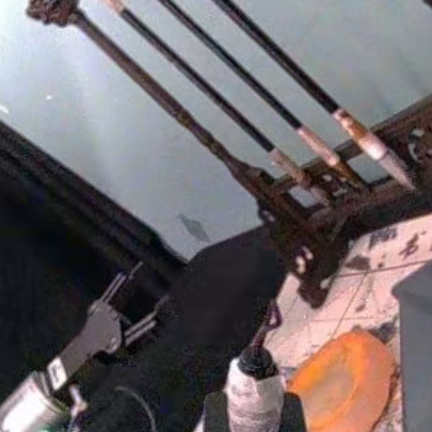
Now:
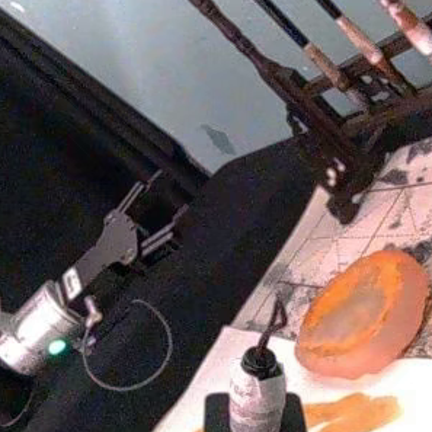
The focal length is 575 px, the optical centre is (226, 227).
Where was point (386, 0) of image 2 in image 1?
[338, 115]
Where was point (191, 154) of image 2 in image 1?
[167, 242]
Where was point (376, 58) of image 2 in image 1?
[333, 161]
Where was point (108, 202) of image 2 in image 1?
[89, 293]
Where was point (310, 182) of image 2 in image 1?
[281, 269]
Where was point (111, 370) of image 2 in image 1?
out of view
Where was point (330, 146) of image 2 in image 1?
[298, 236]
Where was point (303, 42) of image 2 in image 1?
[269, 147]
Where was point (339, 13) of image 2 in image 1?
[300, 124]
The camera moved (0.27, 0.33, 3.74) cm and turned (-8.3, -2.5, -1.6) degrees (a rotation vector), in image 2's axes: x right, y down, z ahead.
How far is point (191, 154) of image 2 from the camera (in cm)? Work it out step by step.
In image 1: (167, 242)
Lens distortion: small
Without the rotation = (167, 242) rotated by (8.3, 2.5, 1.6) degrees = (193, 157)
Parallax in y = 157 - 154 = 3 px, too small to triangulate
Depth ≈ 111.4 cm
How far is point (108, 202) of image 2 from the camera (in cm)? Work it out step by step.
In image 1: (89, 293)
Lens distortion: small
Without the rotation = (89, 293) rotated by (8.3, 2.5, 1.6) degrees = (115, 206)
Parallax in x = 115 - 108 = 7 px, too small to triangulate
Depth ≈ 107.6 cm
